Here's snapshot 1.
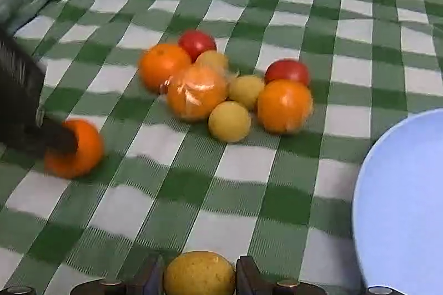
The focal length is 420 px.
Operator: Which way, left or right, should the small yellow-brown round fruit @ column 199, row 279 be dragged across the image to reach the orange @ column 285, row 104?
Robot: Right
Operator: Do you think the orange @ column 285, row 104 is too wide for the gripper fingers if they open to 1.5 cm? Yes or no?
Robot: Yes
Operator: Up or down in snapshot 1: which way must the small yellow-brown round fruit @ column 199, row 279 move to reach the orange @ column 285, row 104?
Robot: Up
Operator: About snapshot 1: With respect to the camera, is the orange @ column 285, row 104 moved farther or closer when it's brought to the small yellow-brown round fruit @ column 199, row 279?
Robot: Closer
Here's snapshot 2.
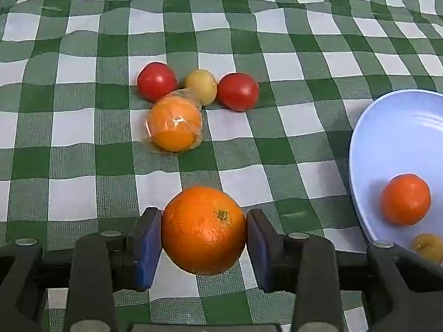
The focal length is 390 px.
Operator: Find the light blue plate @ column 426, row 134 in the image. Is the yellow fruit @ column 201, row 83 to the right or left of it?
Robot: Left
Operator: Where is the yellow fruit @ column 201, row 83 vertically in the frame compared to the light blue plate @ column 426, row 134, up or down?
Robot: Up
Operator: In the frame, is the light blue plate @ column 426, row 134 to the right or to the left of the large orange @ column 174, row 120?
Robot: Right
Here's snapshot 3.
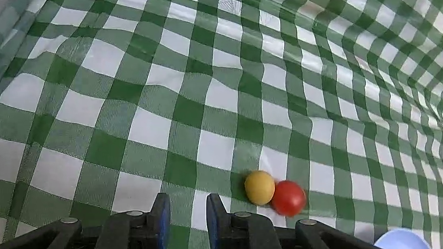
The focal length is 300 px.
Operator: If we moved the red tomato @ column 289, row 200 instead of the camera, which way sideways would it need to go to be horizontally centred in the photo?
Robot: Left
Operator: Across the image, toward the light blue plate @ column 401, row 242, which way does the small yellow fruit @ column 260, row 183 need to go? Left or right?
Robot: Right
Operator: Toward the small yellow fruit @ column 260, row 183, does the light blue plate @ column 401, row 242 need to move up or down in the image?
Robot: Up
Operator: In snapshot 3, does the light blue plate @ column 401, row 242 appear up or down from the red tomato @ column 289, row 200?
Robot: Down
